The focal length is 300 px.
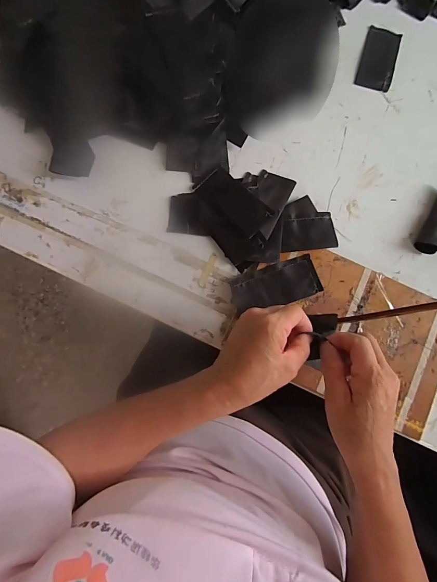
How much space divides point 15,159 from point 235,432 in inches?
19.00

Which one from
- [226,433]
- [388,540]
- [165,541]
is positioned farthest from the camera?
[226,433]

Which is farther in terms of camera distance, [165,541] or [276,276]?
[276,276]

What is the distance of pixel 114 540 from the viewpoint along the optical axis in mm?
191

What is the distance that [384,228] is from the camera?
0.420 metres

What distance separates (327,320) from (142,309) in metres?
0.243

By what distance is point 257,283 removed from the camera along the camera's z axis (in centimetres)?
40.0

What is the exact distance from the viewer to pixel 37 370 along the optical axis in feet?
3.838

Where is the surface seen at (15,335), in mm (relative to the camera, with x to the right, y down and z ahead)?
(-791, 168, 1221)

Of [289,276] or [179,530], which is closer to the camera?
[179,530]

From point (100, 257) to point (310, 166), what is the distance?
1.092ft

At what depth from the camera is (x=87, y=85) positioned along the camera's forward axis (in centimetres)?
39.1

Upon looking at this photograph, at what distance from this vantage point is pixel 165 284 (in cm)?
41.8

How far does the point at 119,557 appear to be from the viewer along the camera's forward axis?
0.604ft

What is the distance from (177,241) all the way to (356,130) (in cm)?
32.4

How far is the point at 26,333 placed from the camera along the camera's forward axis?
3.904 feet

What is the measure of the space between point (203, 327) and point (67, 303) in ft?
3.227

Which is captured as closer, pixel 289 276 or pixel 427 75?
pixel 289 276

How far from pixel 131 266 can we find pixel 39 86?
28.0 cm

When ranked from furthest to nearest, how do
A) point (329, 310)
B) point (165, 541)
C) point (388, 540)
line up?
point (329, 310) → point (388, 540) → point (165, 541)

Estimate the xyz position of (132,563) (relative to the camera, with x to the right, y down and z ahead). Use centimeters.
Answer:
(-4.9, 15.3, 18.5)

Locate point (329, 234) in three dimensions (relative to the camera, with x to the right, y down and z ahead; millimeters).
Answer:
(154, -80, 405)

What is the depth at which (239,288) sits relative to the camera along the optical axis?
39.8 centimetres
